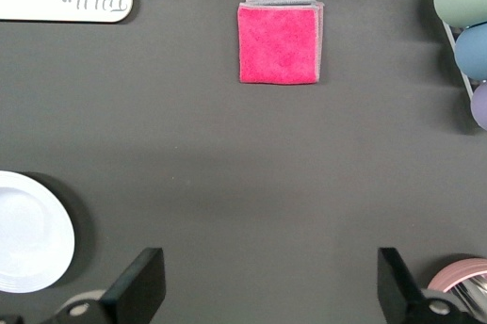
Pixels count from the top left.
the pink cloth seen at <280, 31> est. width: 12.1 cm
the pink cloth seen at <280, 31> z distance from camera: 54.0 cm
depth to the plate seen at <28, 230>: 63.2 cm
